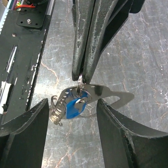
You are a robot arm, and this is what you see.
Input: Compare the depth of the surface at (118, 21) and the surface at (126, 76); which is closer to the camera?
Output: the surface at (118, 21)
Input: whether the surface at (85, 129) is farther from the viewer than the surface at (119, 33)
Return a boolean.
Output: false
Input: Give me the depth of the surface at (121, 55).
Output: 38 centimeters
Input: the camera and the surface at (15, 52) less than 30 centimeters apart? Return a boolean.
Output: false
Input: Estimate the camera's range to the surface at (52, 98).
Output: 28 centimeters
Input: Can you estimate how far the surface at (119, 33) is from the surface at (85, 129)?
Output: 26 centimeters
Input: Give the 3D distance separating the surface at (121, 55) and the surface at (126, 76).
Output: 6 centimeters
